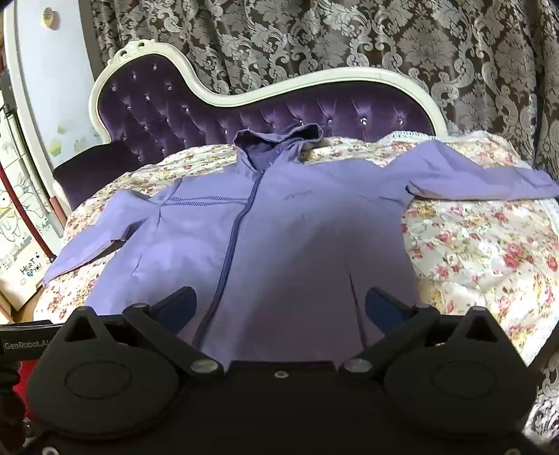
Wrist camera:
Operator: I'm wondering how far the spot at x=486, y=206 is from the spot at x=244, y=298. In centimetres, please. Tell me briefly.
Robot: Straight-line distance, the spot at x=244, y=298 to the spot at x=486, y=206: 36.8 centimeters.
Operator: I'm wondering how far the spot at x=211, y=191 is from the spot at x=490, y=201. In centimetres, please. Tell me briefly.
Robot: Straight-line distance, the spot at x=490, y=201 to the spot at x=211, y=191: 47.9 centimeters.
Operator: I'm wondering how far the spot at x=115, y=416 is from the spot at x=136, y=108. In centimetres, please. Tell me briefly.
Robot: Straight-line distance, the spot at x=136, y=108 to the spot at x=115, y=416: 105.3 centimeters.
